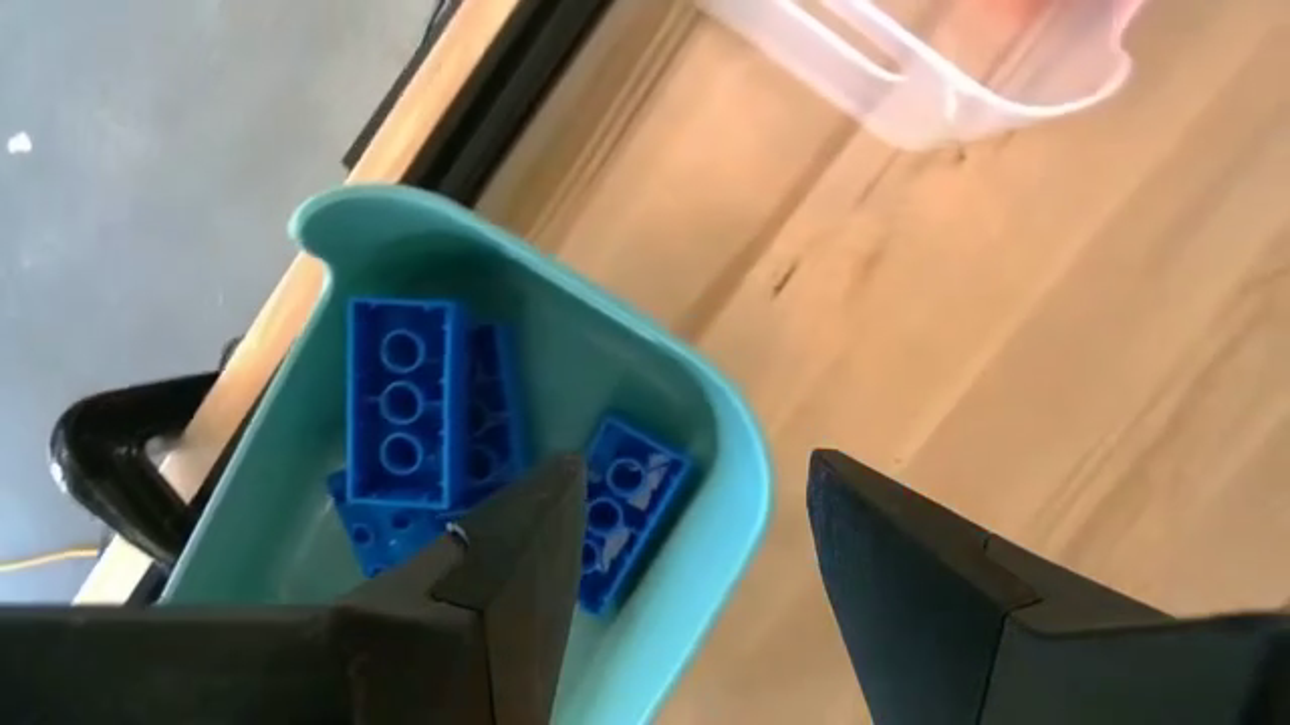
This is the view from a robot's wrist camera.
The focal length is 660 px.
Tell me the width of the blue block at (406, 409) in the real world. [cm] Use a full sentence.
From the image, the width of the blue block at (406, 409) is estimated at 3.6 cm.
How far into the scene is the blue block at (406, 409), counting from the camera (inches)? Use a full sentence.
The depth of the blue block at (406, 409) is 8.1 in.
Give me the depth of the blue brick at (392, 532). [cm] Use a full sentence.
Relative to the camera, the blue brick at (392, 532) sits at a depth of 22.9 cm.
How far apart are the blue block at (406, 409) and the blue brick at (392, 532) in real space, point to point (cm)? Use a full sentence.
The blue block at (406, 409) and the blue brick at (392, 532) are 5.3 cm apart.
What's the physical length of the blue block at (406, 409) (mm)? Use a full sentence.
The estimate for the length of the blue block at (406, 409) is 64 mm.
